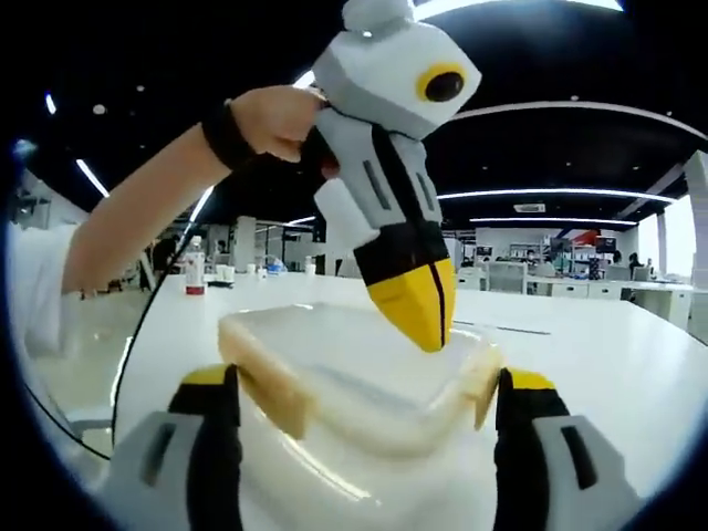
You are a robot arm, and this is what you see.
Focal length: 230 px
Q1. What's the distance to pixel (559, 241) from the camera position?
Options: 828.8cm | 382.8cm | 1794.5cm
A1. 382.8cm

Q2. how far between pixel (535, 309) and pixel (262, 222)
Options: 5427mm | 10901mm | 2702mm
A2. 5427mm

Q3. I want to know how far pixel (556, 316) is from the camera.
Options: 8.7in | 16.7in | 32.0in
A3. 16.7in

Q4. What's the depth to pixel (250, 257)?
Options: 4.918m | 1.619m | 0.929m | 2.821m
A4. 4.918m

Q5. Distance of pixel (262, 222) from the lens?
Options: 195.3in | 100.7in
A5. 195.3in

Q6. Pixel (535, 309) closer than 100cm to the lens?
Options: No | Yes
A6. Yes

